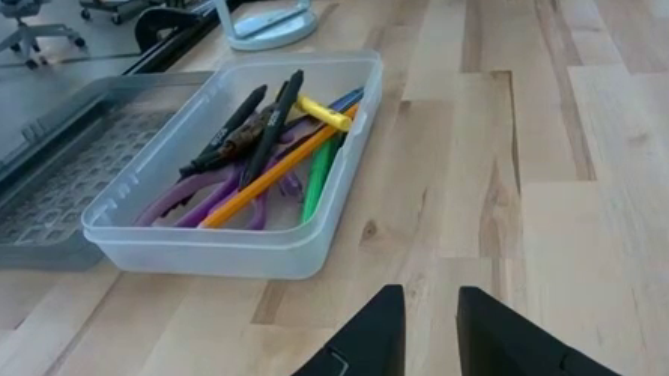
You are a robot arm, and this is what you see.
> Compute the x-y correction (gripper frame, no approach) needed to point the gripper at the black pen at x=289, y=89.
Aligning the claw with the black pen at x=289, y=89 in the gripper's own frame takes 8.0 cm to the left and 2.5 cm up.
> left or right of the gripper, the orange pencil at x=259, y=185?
Left!
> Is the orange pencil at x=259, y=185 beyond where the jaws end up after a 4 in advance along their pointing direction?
yes
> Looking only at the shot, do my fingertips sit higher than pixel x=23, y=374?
Yes.
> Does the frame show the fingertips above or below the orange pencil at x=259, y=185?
The fingertips appear below the orange pencil at x=259, y=185 in the frame.
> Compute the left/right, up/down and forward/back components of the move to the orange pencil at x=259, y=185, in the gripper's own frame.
It's 8.7 cm to the left, 2.5 cm down and 18.5 cm forward.
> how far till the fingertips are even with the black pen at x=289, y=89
Roughly 26.3 cm.
